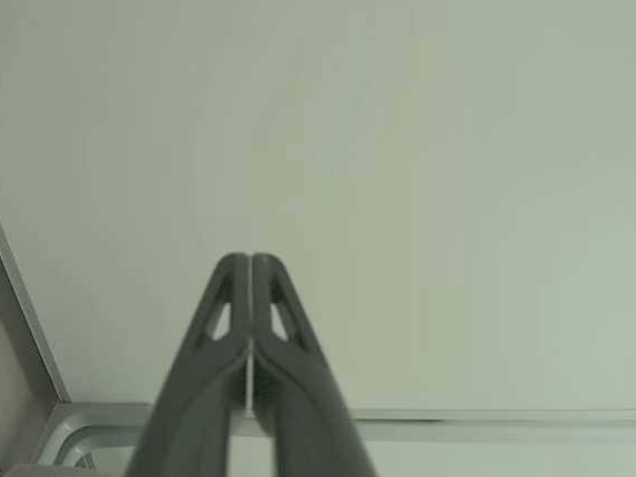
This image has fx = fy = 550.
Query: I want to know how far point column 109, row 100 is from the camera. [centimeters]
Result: Approx. 59.9 cm
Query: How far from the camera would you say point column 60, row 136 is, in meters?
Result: Approx. 0.620 m
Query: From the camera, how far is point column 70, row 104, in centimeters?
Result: Approx. 60.0 cm
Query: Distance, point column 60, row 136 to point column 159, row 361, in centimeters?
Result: Approx. 38.3 cm
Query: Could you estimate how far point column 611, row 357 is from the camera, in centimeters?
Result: Approx. 80.3 cm
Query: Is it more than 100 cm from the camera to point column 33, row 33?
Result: Nope
